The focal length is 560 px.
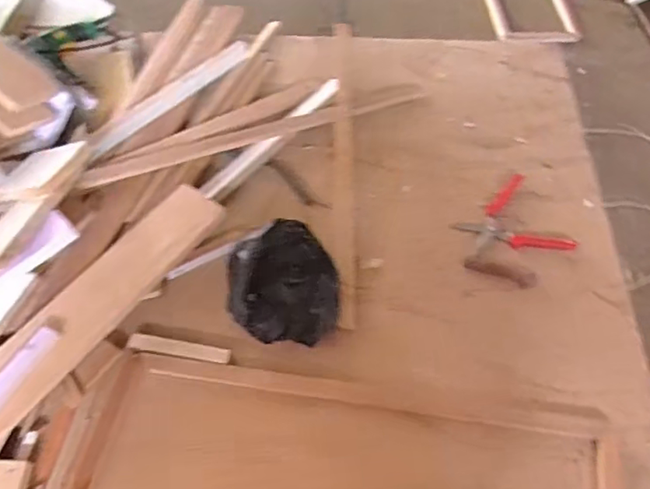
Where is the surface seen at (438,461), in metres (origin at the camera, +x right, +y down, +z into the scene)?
(0.149, 0.284, 0.739)

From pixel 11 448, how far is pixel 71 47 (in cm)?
80.1

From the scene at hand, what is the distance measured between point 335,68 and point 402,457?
28.32 inches

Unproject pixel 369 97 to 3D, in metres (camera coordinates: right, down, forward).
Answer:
(0.084, -0.275, 1.056)

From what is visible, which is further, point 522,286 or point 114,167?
point 114,167

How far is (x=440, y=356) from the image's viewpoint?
753 mm

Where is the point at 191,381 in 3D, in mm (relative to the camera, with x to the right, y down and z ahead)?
(-187, 192, 790)

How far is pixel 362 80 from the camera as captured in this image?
3.502 ft

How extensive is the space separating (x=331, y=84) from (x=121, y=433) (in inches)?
27.67

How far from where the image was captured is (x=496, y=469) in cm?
69.4

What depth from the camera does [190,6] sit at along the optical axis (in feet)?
3.976

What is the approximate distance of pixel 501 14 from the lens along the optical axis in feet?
7.843

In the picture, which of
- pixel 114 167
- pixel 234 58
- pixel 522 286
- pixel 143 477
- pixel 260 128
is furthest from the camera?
pixel 234 58

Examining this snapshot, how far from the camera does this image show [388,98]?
1.072 m

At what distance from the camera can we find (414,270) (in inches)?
33.18

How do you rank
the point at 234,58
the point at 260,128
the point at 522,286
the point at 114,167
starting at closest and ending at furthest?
1. the point at 522,286
2. the point at 114,167
3. the point at 260,128
4. the point at 234,58

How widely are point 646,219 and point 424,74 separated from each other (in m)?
0.988

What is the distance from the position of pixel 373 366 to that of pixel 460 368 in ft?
0.401

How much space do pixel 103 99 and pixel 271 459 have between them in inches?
28.00

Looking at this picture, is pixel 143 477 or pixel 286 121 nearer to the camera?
pixel 143 477

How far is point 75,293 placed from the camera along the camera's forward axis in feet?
2.480

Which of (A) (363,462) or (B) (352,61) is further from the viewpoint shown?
(B) (352,61)

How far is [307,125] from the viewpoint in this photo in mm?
1018
